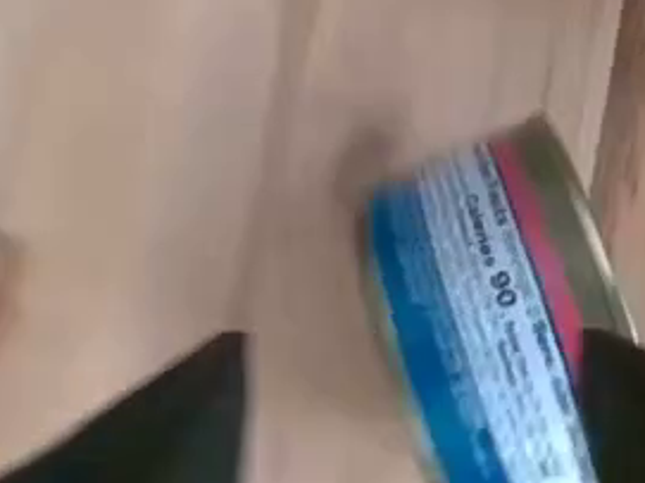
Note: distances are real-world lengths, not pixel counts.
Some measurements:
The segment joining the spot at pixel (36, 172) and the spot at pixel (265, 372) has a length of 95 mm.
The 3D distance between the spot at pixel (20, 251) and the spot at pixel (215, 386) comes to 174 mm.
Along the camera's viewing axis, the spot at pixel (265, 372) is 223 mm out.
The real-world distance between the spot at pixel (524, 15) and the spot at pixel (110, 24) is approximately 128 mm.
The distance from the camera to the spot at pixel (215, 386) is 86 mm.
